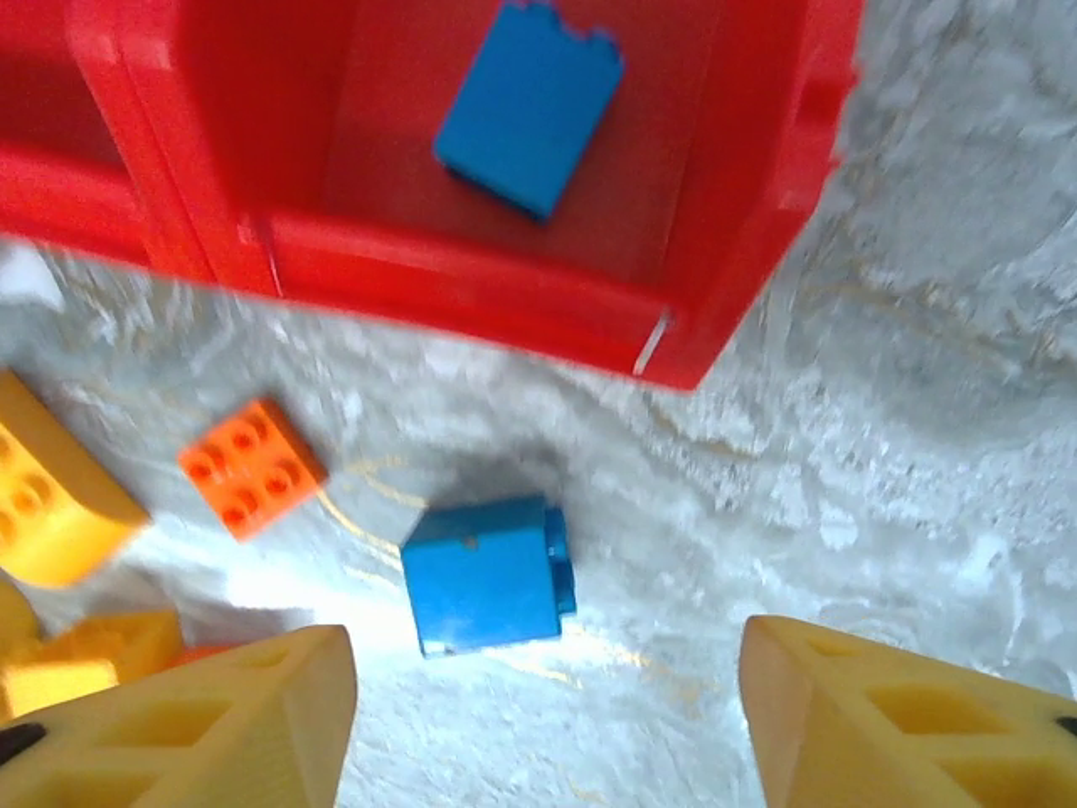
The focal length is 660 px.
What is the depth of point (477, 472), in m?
0.20
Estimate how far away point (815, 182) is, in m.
0.11
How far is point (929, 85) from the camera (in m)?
0.18
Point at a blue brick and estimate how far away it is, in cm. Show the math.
Location: (527, 106)
Edges: (469, 74), (591, 137)
Apparent size = sqrt((591 - 469)^2 + (137 - 74)^2) = 137 px
Real size: about 3.1 cm
Distance = focal length * real size / apparent size = 660 * 3.1 / 137 = 14.9 cm
